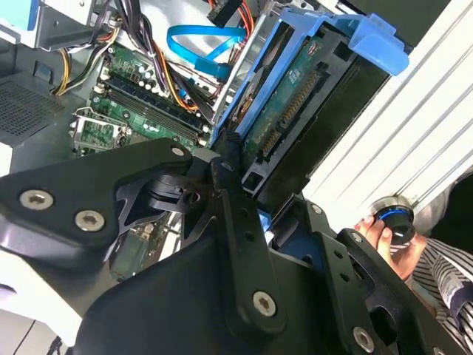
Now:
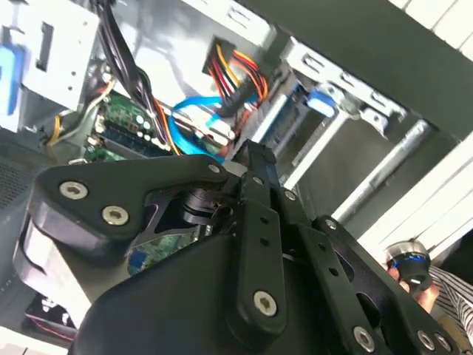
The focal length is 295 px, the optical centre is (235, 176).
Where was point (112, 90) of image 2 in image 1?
[116, 41]
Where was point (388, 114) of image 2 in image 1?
hidden
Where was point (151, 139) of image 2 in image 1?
[151, 88]
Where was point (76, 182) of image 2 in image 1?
on the gripper
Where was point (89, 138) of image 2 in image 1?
[95, 87]
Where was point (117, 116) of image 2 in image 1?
[120, 67]
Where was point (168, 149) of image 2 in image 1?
[167, 95]
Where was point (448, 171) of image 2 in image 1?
[428, 124]
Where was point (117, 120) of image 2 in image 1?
[121, 71]
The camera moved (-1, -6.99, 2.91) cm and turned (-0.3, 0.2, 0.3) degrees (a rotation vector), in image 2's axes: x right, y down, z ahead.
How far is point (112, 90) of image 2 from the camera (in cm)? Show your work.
In image 1: (116, 41)
Lens distortion: small
Without the rotation = (116, 41) rotated by (0.3, -0.2, -0.3) degrees = (114, 40)
Shift in y = 40 − 90 = -50 px
Pixels from centre = 40 − 176 = -136 px
Depth = (focal length × move down − pixels from centre × move ahead) / shift = (295 × (-6.99) − (-136) × 2.91) / (-50) = (-2062.05 − (-395.76)) / (-50) = -1666.29 / (-50) = 33.3 cm
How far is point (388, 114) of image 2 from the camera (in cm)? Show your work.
In image 1: hidden, so can't triangulate
Depth by eye ≈ 17.4 cm
